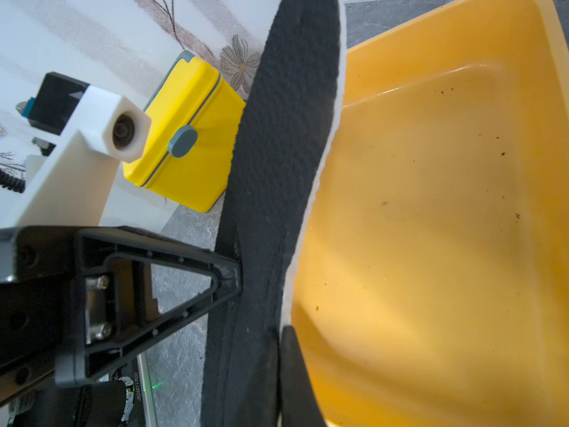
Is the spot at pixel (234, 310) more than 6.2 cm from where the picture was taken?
yes
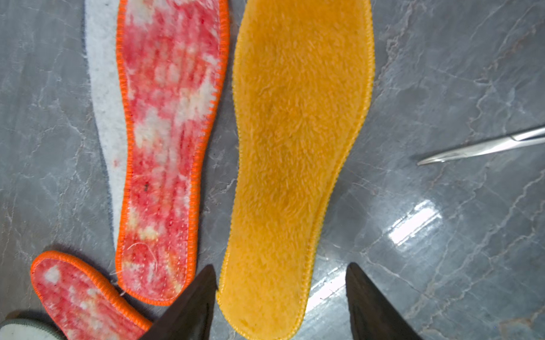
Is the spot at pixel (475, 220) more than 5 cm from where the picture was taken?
yes
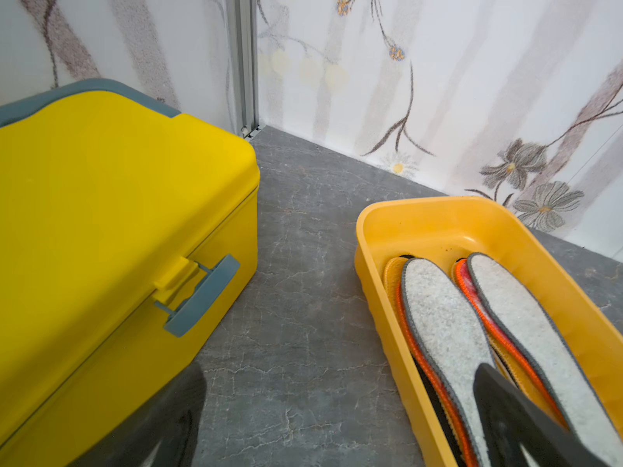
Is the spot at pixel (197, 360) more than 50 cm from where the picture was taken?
no
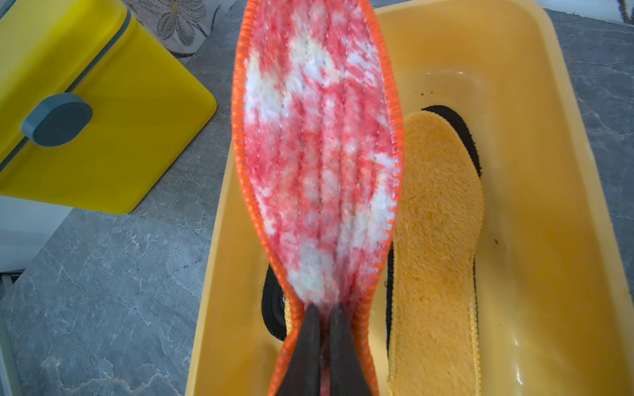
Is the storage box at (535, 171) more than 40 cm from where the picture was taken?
no
